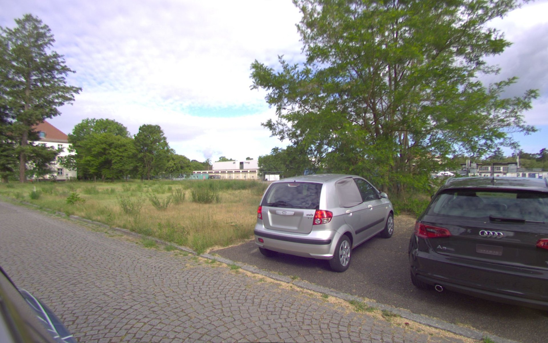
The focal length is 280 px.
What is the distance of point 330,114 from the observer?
8054mm

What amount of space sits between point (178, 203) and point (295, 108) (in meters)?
7.90

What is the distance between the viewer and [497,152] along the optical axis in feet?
28.4

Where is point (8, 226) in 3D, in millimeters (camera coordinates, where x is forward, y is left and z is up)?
(9053, 8313, -1724)

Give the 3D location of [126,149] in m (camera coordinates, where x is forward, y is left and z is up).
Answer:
(62.07, 31.15, 4.57)

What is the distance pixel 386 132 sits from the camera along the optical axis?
37.0 feet

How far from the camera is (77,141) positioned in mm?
75490

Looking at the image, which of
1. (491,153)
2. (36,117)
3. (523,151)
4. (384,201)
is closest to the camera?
(384,201)

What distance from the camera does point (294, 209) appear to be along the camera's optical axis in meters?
4.55

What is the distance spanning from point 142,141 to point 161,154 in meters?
4.11

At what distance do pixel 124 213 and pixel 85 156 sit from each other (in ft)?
210

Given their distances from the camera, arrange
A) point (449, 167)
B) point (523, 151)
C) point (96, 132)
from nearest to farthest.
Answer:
point (523, 151), point (449, 167), point (96, 132)

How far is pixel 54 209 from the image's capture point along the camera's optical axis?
13.2m

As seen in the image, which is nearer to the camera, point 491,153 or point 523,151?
point 491,153

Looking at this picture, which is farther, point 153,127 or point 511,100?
point 153,127

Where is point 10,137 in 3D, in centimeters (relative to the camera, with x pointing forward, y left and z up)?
(5510, 5016, 630)

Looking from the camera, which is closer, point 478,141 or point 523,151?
point 478,141

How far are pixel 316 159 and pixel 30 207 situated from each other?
1652 centimetres

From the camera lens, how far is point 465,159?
1026cm

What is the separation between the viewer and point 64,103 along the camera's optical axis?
1968 inches

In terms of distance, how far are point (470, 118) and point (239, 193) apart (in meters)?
16.4

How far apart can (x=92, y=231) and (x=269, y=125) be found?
278 inches

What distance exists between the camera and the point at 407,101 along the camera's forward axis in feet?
26.3
